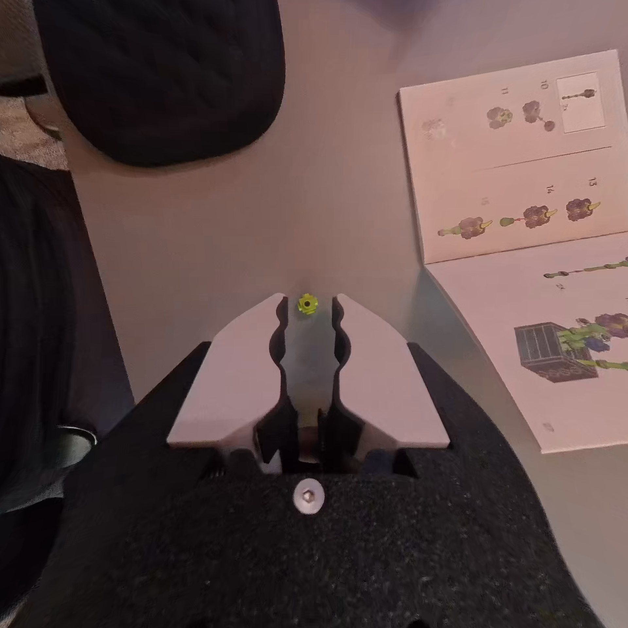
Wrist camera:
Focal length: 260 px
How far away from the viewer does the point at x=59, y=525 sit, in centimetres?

30.1 cm

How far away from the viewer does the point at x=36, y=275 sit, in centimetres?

15.7 cm

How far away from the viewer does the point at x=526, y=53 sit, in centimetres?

14.8 cm

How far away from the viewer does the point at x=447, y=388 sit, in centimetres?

7.8 cm

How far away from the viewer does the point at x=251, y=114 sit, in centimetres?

14.5 cm

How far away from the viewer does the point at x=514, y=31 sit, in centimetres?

14.8 cm

